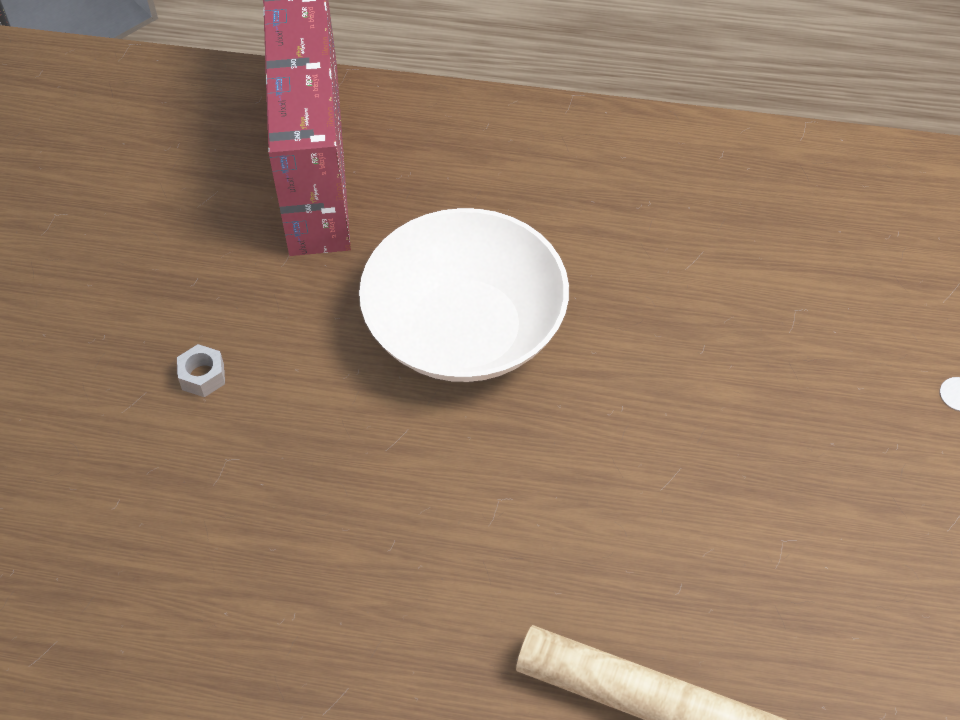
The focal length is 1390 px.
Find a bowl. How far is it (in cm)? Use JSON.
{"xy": [464, 294], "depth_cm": 86.3}
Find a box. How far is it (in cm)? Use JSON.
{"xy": [305, 125], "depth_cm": 81.5}
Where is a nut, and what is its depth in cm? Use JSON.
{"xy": [195, 361], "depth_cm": 83.5}
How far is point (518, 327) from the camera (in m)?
0.848
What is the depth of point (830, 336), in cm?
84.8
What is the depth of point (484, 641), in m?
0.741
